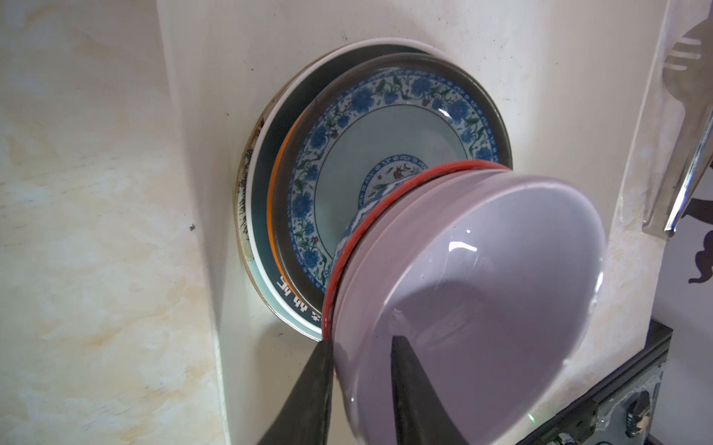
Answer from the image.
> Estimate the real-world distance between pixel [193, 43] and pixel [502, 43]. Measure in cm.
21.6 cm or so.
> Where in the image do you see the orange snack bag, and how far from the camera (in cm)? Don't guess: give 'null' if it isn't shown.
null
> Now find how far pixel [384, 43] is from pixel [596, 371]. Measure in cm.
I'd say 54.0 cm.
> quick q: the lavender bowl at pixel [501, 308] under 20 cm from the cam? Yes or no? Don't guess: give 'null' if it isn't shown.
yes
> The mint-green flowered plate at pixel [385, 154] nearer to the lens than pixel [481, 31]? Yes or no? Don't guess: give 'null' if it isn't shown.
yes
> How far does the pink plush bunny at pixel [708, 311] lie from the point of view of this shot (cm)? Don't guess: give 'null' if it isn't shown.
null
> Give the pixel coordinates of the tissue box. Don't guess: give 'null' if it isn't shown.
null
